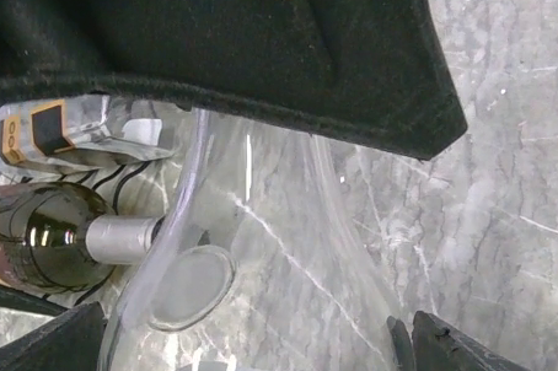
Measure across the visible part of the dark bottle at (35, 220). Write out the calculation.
Real size ≈ 7.1 cm
Edge pixels: (16, 288), (46, 182)
Size in pixels = √((46 − 16)² + (288 − 182)²) = 110 px
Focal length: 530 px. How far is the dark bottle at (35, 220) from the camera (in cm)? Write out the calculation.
Depth = focal length × real size ÷ size in pixels = 530 × 7.1 ÷ 110 = 34.2 cm
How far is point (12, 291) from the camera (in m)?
0.39
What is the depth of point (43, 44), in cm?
7.6
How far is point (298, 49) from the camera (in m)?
0.10
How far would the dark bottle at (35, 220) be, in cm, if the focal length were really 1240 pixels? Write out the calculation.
Depth = focal length × real size ÷ size in pixels = 1240 × 7.1 ÷ 110 = 80.0 cm
